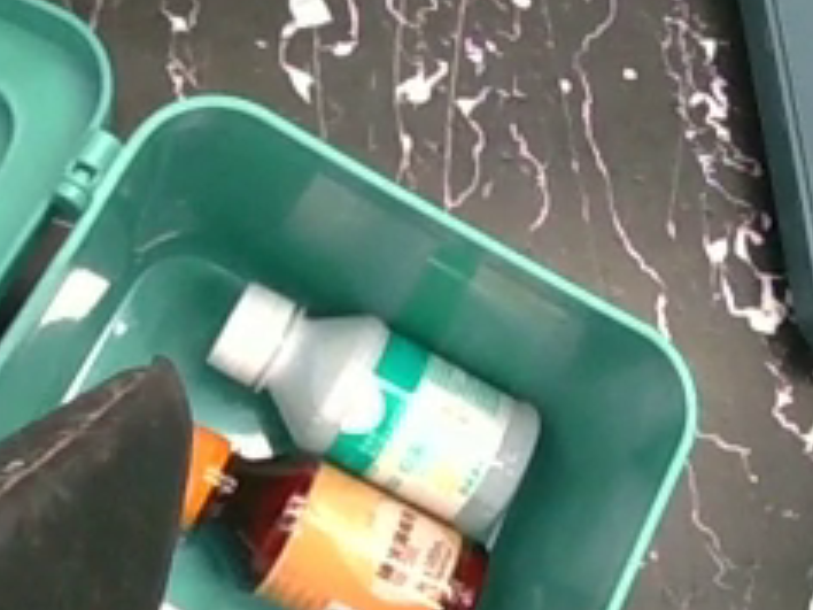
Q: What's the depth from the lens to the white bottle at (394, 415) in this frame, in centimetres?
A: It's 39.9 centimetres away.
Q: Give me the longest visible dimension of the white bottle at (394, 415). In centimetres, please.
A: Estimated 9.9 centimetres.
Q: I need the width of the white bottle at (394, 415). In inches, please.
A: roughly 1.6 inches
